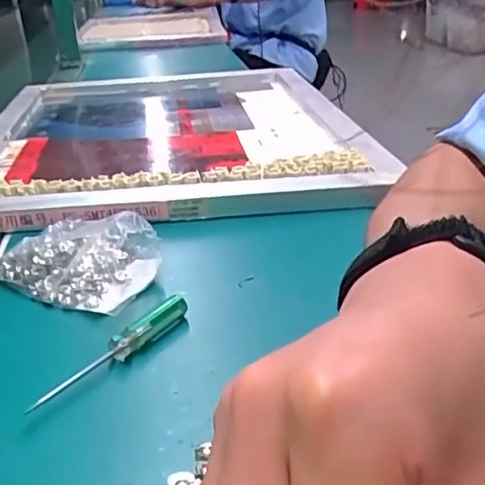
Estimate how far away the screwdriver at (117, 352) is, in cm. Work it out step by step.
Edge pixels: (27, 413), (185, 299)
Actual span parallel to the image plane ≈ 10.6 cm
Span in the image = √((185 - 27)² + (413 - 299)²) = 195 px
Focal length ≈ 590 px
Distance = focal length × actual span / span in the image = 590 × 10.6 / 195 = 32.1 cm
